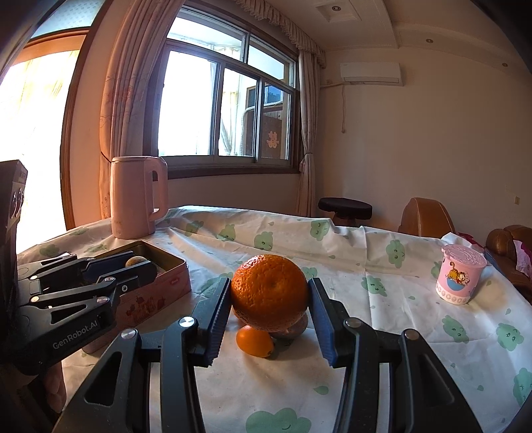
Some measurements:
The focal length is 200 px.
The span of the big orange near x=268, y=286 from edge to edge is 4.1 centimetres.
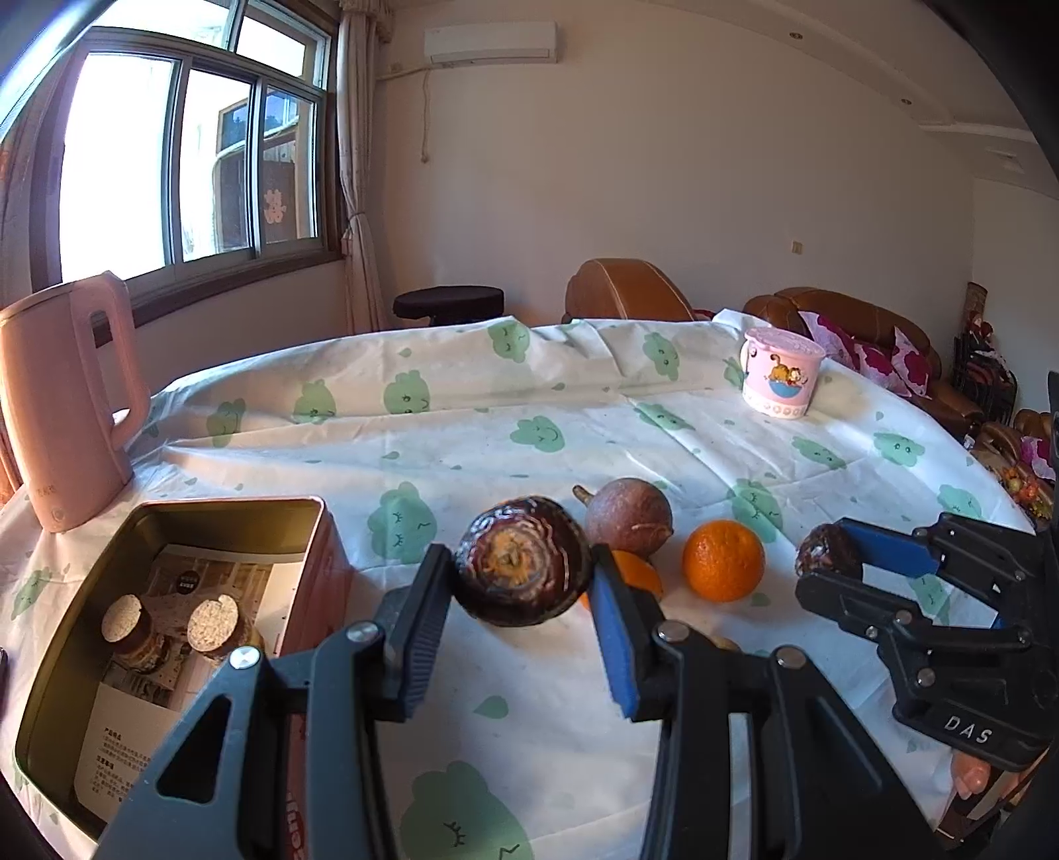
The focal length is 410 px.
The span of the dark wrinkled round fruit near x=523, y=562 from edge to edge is 4.0 centimetres.
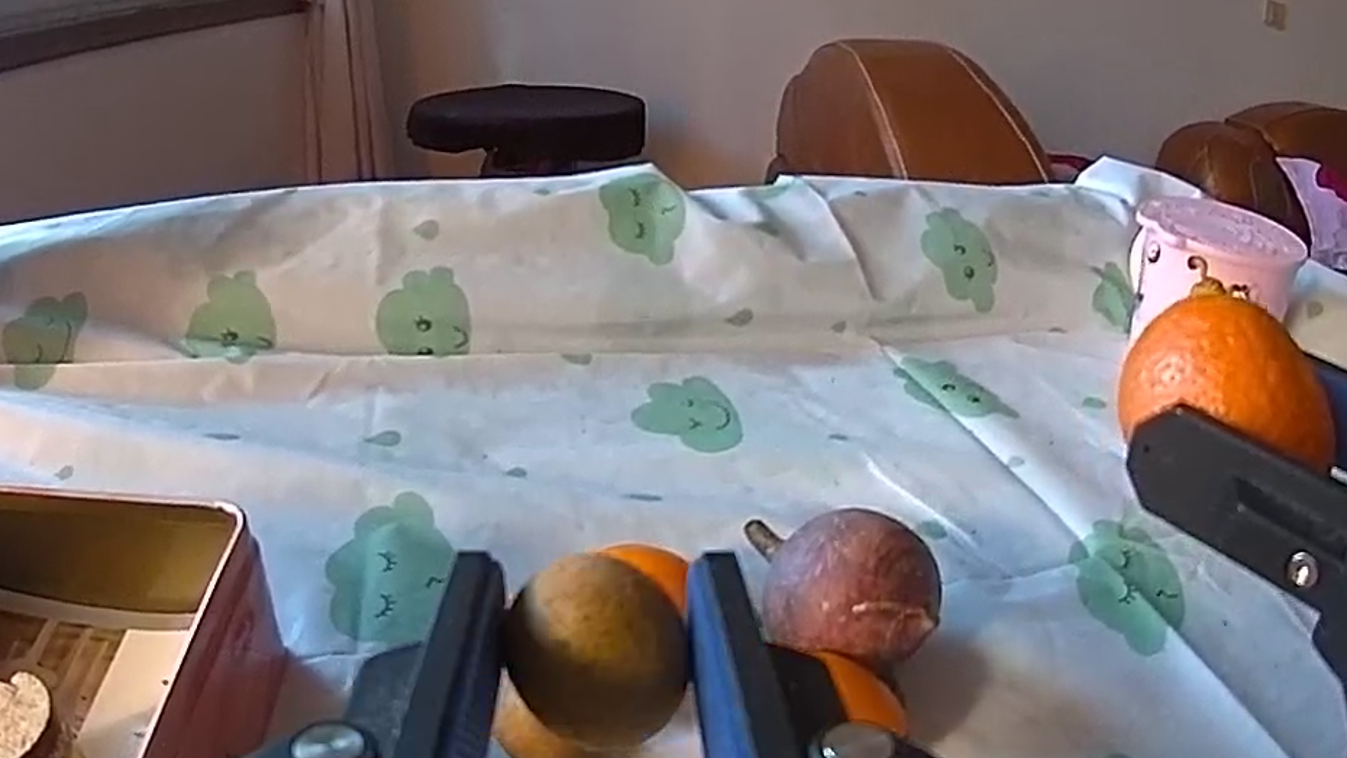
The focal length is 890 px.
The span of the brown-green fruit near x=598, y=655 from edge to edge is 2.6 centimetres.
